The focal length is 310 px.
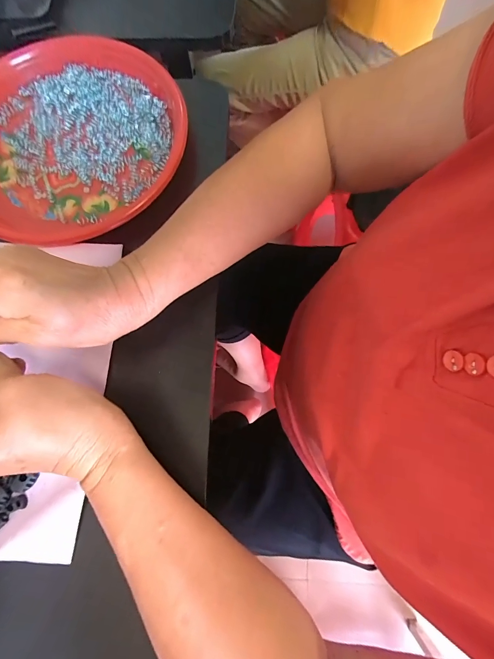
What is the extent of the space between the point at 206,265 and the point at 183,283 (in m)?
0.02

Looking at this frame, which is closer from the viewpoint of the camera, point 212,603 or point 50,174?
point 212,603

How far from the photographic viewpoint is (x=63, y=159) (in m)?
0.32

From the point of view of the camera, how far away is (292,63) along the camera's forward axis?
1.945 ft

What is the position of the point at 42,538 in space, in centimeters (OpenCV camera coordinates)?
(-15.9, 16.1, 25.4)

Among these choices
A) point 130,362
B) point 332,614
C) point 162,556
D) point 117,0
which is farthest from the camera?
point 332,614

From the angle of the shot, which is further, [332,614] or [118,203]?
[332,614]

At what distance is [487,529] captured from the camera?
0.15 metres

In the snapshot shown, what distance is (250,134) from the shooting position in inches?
30.41

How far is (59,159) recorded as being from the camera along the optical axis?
1.041 ft

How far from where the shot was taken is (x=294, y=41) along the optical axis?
1.950 ft

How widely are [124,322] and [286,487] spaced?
0.31m

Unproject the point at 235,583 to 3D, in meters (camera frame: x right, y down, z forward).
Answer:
(-0.007, 0.156, 0.202)

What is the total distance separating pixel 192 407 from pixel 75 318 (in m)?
0.20

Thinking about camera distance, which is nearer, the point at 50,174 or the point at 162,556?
the point at 162,556

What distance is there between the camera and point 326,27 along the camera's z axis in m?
0.58

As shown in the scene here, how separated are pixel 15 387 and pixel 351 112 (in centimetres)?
28.8

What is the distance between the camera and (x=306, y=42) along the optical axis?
576 millimetres

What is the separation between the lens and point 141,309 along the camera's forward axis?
23.1 cm

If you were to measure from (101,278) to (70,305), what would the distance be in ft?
0.10

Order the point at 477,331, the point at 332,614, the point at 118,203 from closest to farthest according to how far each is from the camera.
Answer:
the point at 477,331
the point at 118,203
the point at 332,614

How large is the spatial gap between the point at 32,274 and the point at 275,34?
89.8cm

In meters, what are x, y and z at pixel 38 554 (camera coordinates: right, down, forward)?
(-0.160, 0.171, 0.250)
